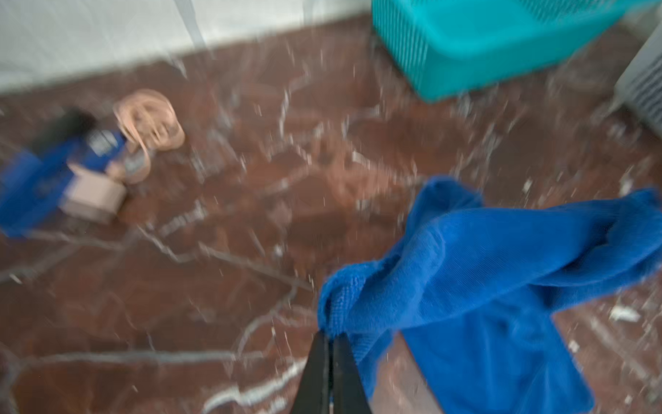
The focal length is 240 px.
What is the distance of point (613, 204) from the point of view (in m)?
0.151

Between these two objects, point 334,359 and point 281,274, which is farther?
point 281,274

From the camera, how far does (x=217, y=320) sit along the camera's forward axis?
0.837ft

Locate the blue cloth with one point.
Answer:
(495, 272)

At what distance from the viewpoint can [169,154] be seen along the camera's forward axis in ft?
1.091

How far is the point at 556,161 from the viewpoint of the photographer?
1.129ft

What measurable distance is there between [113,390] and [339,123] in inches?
14.69

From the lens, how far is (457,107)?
0.380 m

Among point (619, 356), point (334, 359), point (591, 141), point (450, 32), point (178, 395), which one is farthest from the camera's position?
point (450, 32)

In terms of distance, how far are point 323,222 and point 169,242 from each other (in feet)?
0.591

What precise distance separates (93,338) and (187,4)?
45.0cm

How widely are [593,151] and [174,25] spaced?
679 millimetres

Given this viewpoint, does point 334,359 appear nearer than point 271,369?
Yes

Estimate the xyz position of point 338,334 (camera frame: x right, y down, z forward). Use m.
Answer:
(0.003, 0.044, 0.090)

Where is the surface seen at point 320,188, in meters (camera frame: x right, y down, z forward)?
(-0.014, -0.023, 0.318)

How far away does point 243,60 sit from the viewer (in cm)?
40.7

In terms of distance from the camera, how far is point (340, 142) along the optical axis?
0.347 metres

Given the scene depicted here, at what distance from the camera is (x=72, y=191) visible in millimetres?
276
